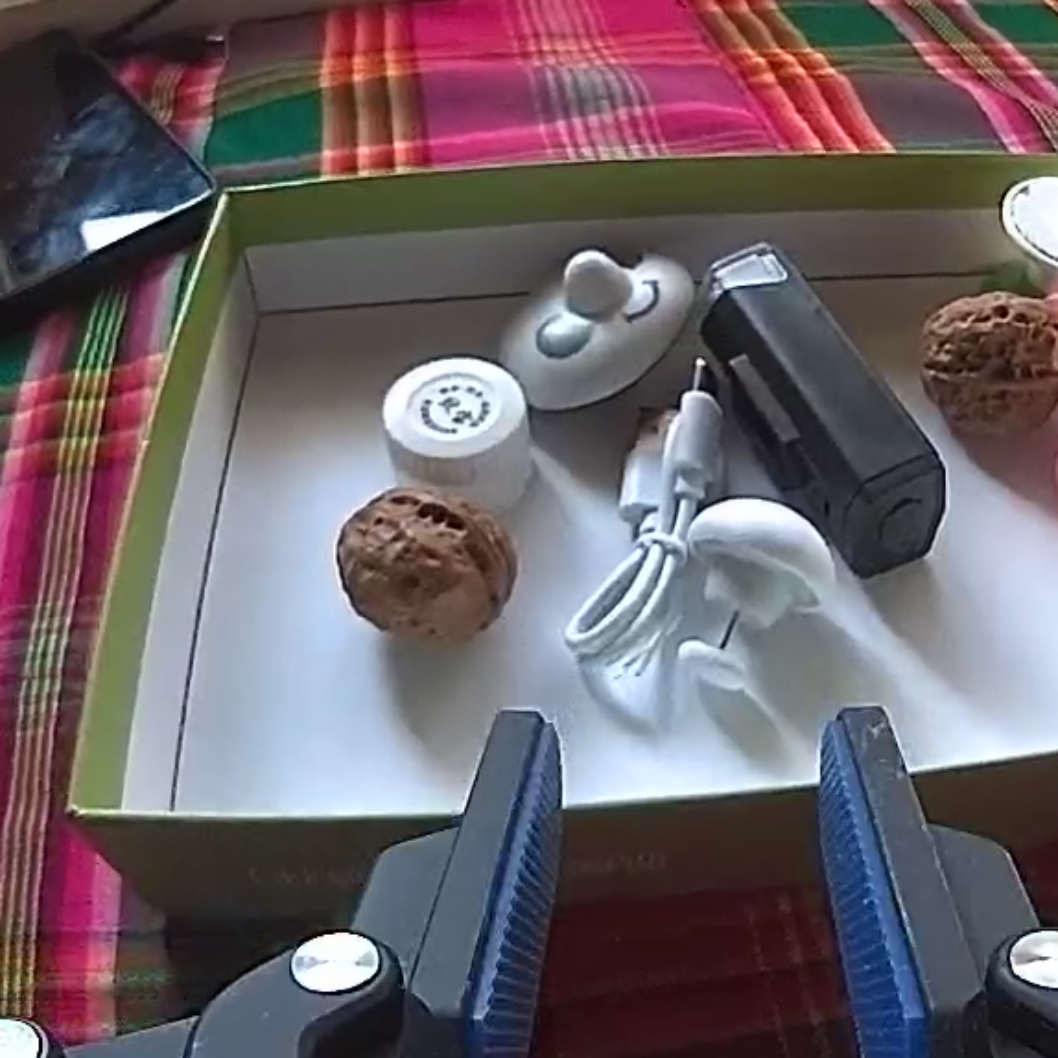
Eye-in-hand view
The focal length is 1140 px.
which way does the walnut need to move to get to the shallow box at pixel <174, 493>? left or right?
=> Left
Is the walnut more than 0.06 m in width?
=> No
